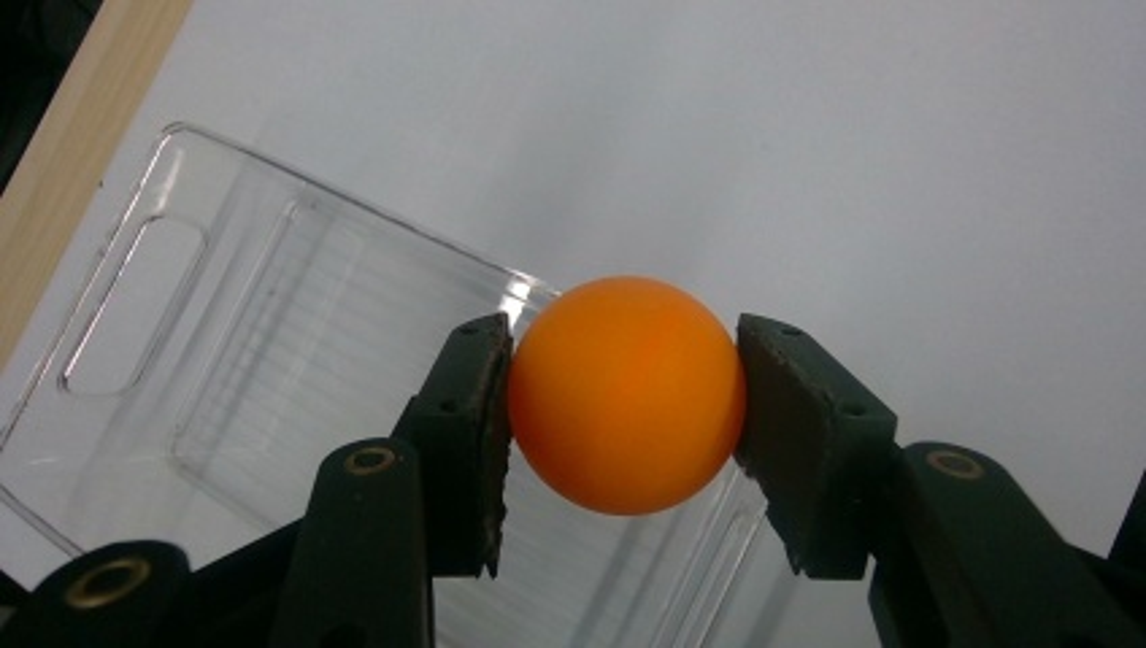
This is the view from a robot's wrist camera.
* **the orange ball depth from viewpoint:** 7.7 cm.
* **the orange ball width:** 3.3 cm.
